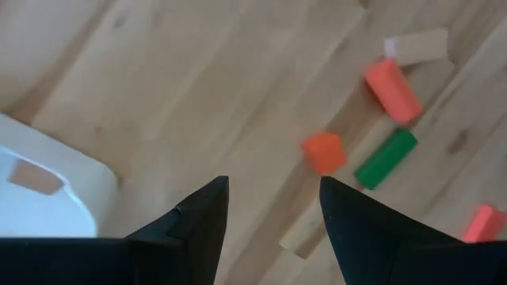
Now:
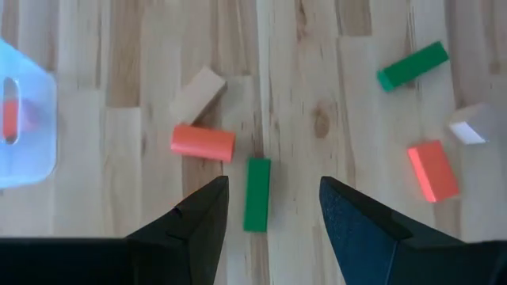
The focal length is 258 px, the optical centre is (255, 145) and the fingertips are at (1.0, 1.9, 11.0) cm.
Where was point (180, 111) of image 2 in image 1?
[397, 47]
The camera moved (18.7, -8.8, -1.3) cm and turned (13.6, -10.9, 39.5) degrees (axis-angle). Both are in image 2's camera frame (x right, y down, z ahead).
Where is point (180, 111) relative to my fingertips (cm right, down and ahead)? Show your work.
Same point in image 1: (397, 47)
Lens distortion: small
Without the rotation = (397, 47) rotated by (-13.6, 10.9, -39.5) degrees = (367, 21)
Parallax in x = 367 − 180 = 187 px
Pixels from centre = 367 − 255 = 112 px
Depth = (focal length × move right − pixels from centre × move ahead) / parallax = (258 × 18.7 − 112 × (-1.3)) / 187 = (4824.6 − (-145.6)) / 187 = 4970.2 / 187 = 26.6 cm
Right of the camera = (x − centre x) × depth / focal length = (180 − 255) × 26.6 / 258 = -7.7 cm
Down from the camera = (y − centre y) × depth / focal length = (111 − 145) × 26.6 / 258 = -3.5 cm
Offset = (right, down, depth) − fingertips = (-7.7, -3.5, 26.6) − (1.0, 1.9, 11.0) = (-8.7, -5.4, 15.6) cm
Between the fingers? no
